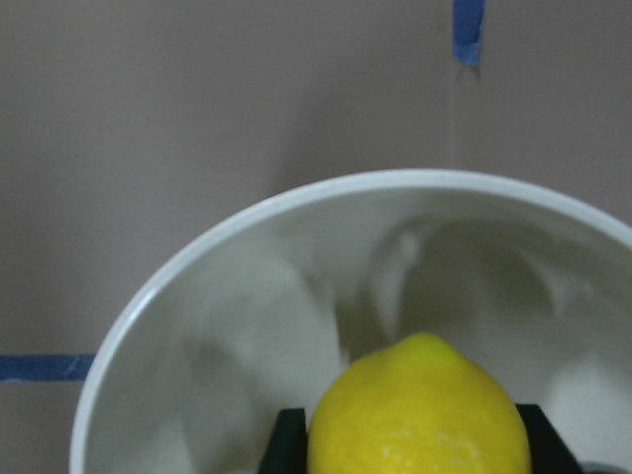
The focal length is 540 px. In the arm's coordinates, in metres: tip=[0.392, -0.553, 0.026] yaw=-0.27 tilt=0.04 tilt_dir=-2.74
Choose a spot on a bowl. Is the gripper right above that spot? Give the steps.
Bowl: pixel (594, 329)
Spot straight below the gripper: (405, 394)
Error right in the image ~ 0.062 m
Error up in the image ~ 0.024 m
Image right, in the arm's axes = (cos(yaw), sin(yaw)) = (cos(-0.27), sin(-0.27)) = (0.964, -0.267)
Image up, in the arm's axes = (-sin(yaw), cos(yaw)) = (0.267, 0.964)
Move = error right * image right + error up * image up = 0.062 * (0.964, -0.267) + 0.024 * (0.267, 0.964) = (0.066, 0.007) m
New position = tip + move = (0.392, -0.553) + (0.066, 0.007) = (0.458, -0.546) m
Distance to move = sqrt(0.066**2 + 0.007**2) = 0.066 m
Lined up (within 0.02 m)? 0.066 >= 0.02, so no
